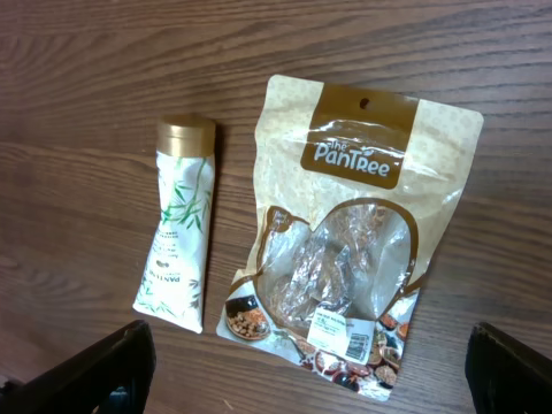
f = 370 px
> how far is it pixel (216, 63) to pixel (10, 369)
In meters, please. Format: JSON
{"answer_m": 0.579}
> How much more distant from the viewpoint is pixel (10, 369) than pixel (307, 315), in meters? Format: JSON
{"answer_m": 0.310}
> What's the z-distance of pixel (216, 63) from the camera, in meters? Format: JSON
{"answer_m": 0.331}
> Need the farther of pixel (369, 112) and pixel (27, 121) from the camera. Format: JSON
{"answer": "pixel (27, 121)"}
> Depth to pixel (211, 222), please. In meters, please. Format: JSON
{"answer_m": 0.363}
> depth from camera for pixel (459, 69)
In meters, please. Format: JSON
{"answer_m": 0.239}
> Could you work out the distance between pixel (369, 112) and pixel (459, 69), in meters? Format: JSON
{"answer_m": 0.065}
